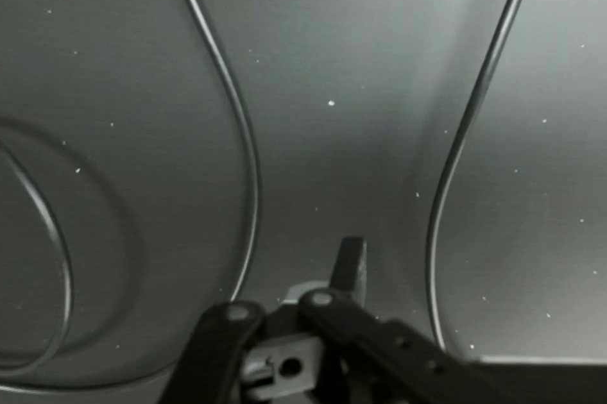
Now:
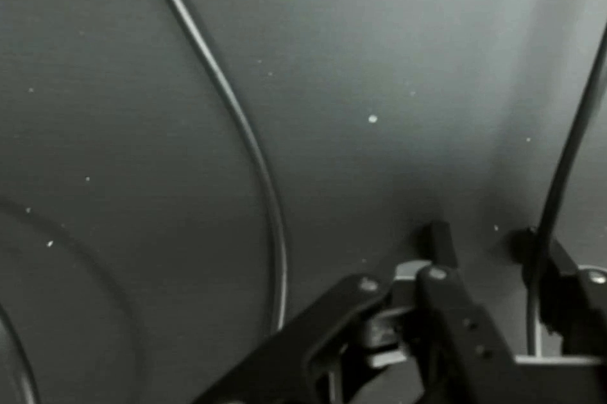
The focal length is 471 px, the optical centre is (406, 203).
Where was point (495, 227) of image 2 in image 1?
[416, 194]
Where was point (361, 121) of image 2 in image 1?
[322, 104]
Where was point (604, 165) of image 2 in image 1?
[500, 157]
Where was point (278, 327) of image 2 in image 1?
[246, 251]
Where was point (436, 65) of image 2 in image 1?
[382, 69]
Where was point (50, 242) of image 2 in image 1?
[78, 169]
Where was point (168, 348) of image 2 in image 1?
[160, 259]
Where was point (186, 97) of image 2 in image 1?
[192, 71]
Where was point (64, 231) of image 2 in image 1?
[89, 162]
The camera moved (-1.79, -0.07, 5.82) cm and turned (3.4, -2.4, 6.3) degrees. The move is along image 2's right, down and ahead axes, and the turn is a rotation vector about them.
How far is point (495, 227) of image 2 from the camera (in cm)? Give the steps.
In image 1: (416, 194)
Lens distortion: small
With the camera's turn undone = (416, 194) rotated by (-3.4, 2.4, -6.3) degrees = (436, 220)
Shift in x = 436 - 495 = -59 px
Pixels from centre = 436 - 406 = 30 px
Depth = (focal length * move right - pixels from centre * move ahead) / shift = (471 * (-1.79) - 30 * 5.82) / (-59) = (-843.09 - 174.6) / (-59) = -1017.69 / (-59) = 17.2 cm
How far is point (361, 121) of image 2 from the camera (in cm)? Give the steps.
In image 1: (322, 104)
Lens distortion: small
With the camera's turn undone = (322, 104) rotated by (-3.4, 2.4, -6.3) degrees = (334, 142)
Shift in x = 334 - 361 = -27 px
Pixels from centre = 334 - 406 = -72 px
Depth = (focal length * move right - pixels from centre * move ahead) / shift = (471 * (-1.79) - (-72) * 5.82) / (-27) = (-843.09 - (-419.04)) / (-27) = -424.05 / (-27) = 15.7 cm
